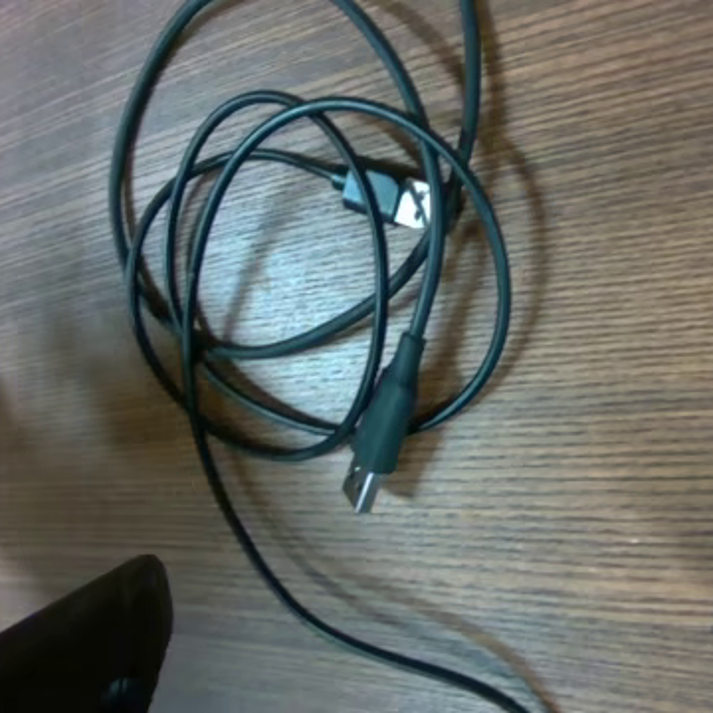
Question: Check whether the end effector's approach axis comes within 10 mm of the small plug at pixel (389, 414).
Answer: Nope

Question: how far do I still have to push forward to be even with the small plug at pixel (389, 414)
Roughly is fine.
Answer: 7 cm

